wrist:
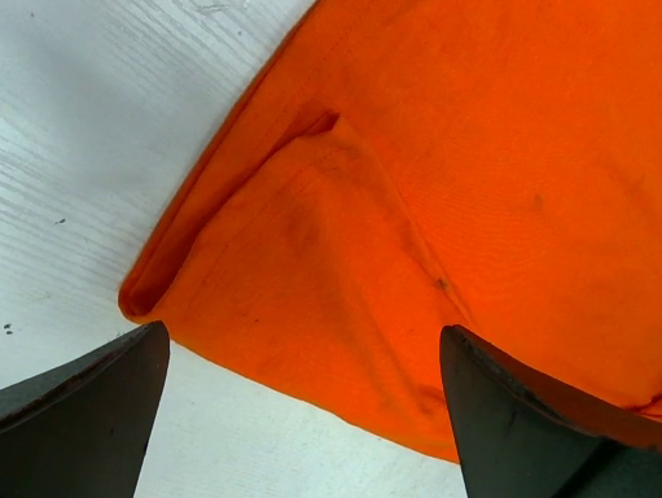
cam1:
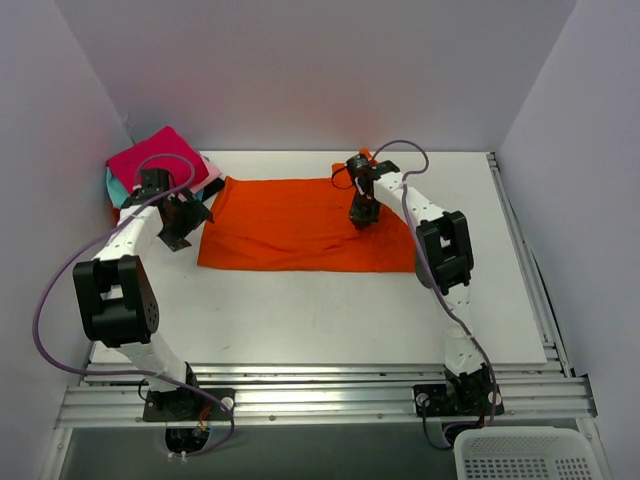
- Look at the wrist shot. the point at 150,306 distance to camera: 0.211 m
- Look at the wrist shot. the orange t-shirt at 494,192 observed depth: 0.266 m
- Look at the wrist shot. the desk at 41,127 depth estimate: 0.177 m
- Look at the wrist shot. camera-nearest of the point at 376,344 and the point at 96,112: The point at 96,112
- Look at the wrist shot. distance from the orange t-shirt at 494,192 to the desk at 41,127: 0.206 m
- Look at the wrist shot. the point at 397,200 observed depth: 0.239 m
